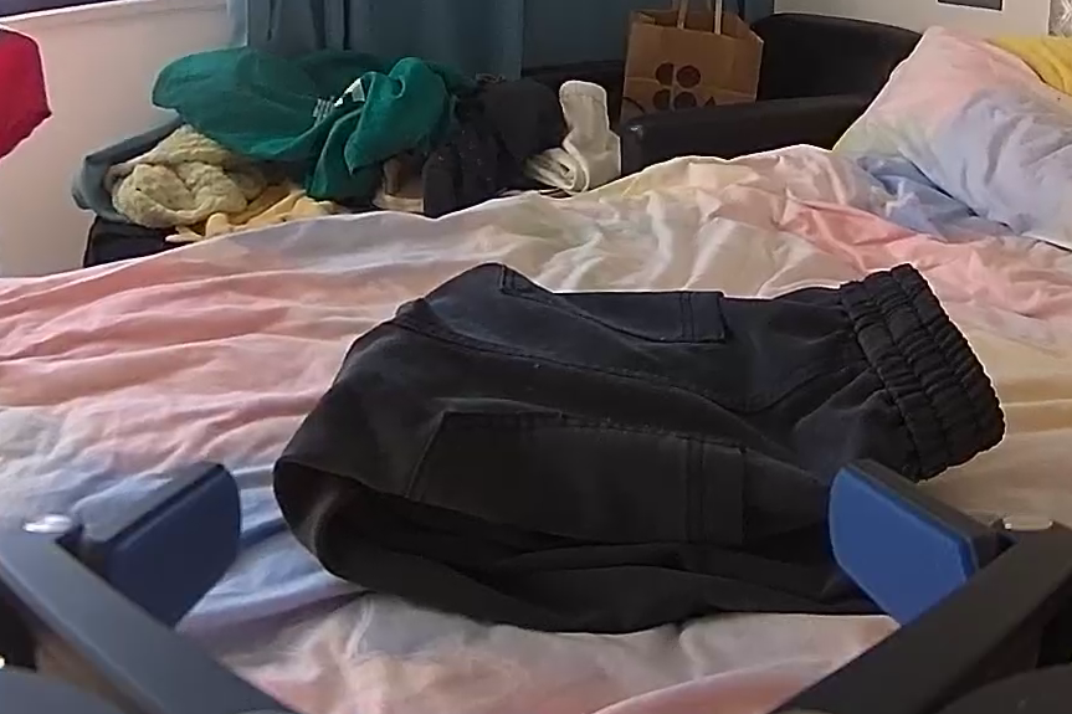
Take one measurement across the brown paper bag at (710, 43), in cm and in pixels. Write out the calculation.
True span ≈ 27.7 cm
Endpoints: (627, 52), (759, 39)
Span in the image = sqrt((759 - 627)^2 + (52 - 39)^2) = 133 px
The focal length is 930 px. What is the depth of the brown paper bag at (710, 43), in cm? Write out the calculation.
Depth = focal length * true span / span in the image = 930 * 27.7 / 133 = 193.7 cm
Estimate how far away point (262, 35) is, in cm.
178.3
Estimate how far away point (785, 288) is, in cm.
77.5
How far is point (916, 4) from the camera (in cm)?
176.5
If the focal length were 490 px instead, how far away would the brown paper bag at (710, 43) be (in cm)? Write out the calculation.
Depth = focal length * true span / span in the image = 490 * 27.7 / 133 = 102.1 cm
